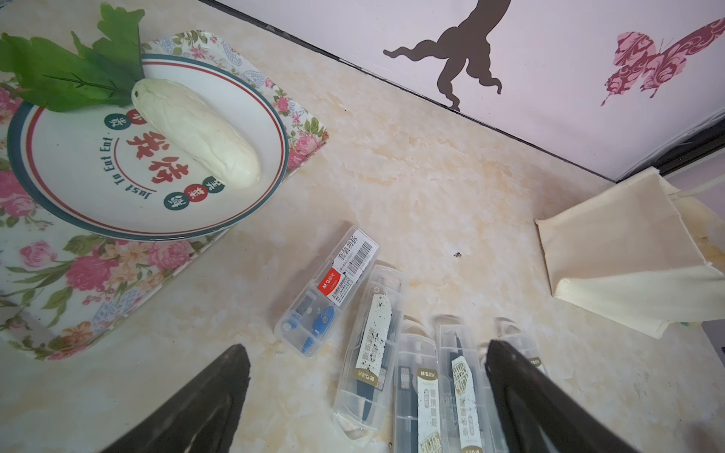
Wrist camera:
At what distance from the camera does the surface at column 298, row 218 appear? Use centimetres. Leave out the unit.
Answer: 27.2
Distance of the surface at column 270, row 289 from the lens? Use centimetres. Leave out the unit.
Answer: 23.1
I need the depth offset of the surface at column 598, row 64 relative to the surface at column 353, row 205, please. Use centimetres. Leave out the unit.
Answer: 17.0
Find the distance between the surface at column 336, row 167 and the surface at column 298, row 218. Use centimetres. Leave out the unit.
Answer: 8.6
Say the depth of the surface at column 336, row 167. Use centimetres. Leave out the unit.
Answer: 32.2
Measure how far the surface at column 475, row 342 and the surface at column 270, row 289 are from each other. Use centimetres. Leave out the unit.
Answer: 22.9
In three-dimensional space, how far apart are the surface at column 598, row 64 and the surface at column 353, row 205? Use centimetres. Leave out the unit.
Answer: 54.8
